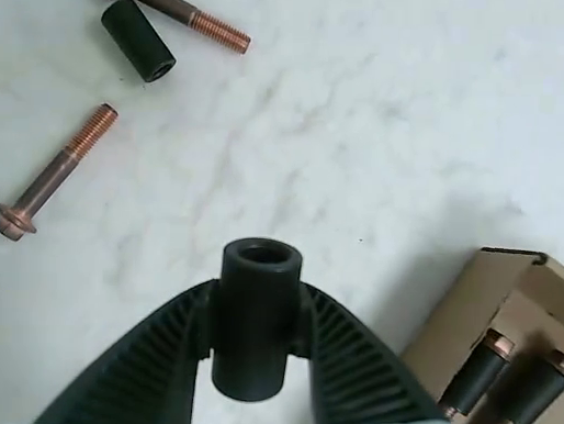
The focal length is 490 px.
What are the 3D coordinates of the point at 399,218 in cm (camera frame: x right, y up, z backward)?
(6.1, -0.3, -25.9)

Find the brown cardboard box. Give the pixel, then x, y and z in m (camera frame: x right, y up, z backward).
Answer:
(554,308), at (0.139, -0.049, -0.257)

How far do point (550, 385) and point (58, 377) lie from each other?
0.24 m

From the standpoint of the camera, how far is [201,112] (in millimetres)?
241

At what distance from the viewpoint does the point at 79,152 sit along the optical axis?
223 millimetres

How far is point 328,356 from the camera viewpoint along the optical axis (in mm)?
100

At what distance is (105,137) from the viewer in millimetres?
233

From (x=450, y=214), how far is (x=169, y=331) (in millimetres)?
194

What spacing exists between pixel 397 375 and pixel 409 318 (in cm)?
17.2

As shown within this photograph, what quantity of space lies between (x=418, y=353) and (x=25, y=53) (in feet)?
0.77

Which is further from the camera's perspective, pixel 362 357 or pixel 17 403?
pixel 17 403

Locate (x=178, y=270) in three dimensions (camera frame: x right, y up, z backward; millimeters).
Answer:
(-50, -29, -239)

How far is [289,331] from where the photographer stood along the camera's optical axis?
4.87 inches

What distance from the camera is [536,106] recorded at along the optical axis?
0.896 feet

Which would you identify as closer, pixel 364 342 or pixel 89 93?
pixel 364 342

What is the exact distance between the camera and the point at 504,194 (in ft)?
0.88

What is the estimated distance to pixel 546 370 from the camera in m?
0.26
